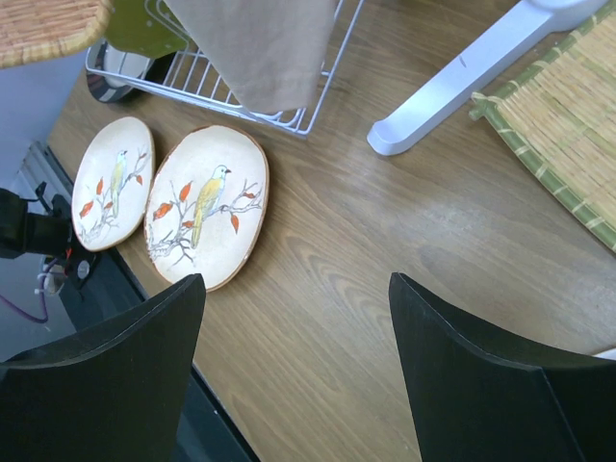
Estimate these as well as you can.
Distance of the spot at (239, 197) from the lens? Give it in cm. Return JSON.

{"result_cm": 42.5}

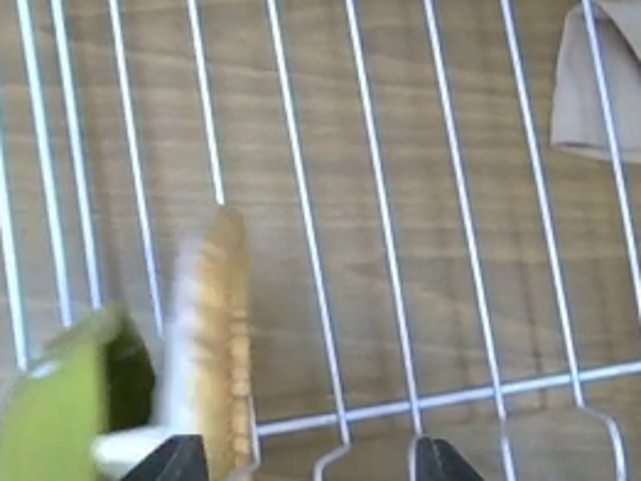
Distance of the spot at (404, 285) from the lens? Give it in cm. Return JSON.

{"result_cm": 38.0}

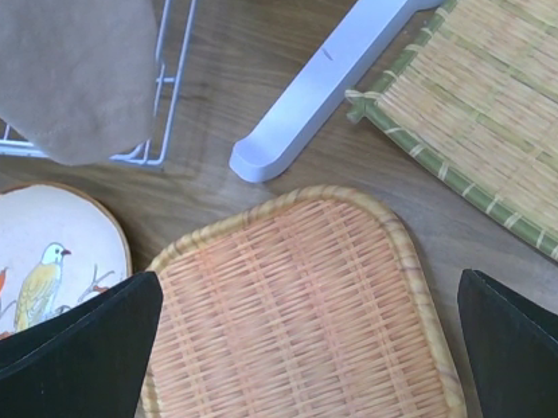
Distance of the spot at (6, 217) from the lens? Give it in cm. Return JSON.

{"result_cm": 44.4}

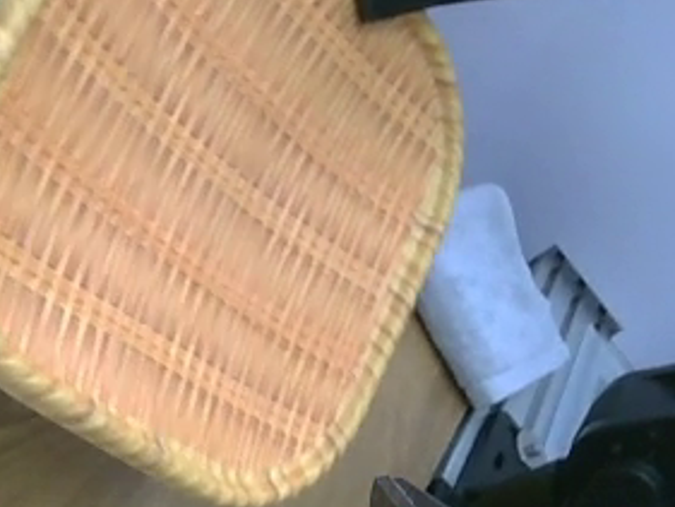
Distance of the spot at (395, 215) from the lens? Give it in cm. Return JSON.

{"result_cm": 38.3}

